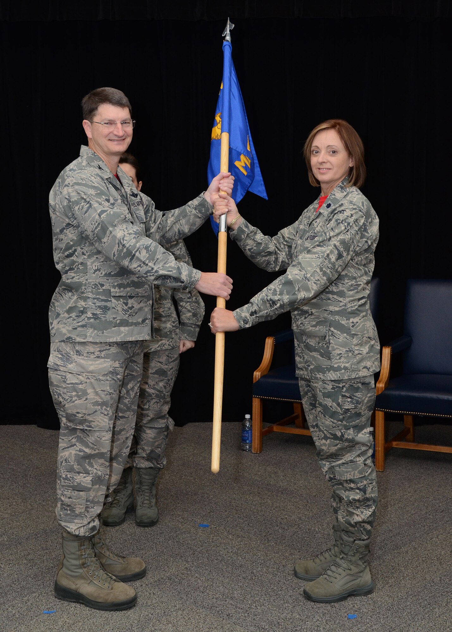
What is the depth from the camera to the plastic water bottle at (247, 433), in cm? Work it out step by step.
Opposite edges: (247, 414), (246, 451)
Actual size across the line of sight: about 23.7 cm
Size in pixels = sqrt((247 - 246)^2 + (451 - 414)^2) = 37 px
Focal length: about 650 px
Distance from the camera = focal length * actual size / size in pixels = 650 * 23.7 / 37 = 416.4 cm
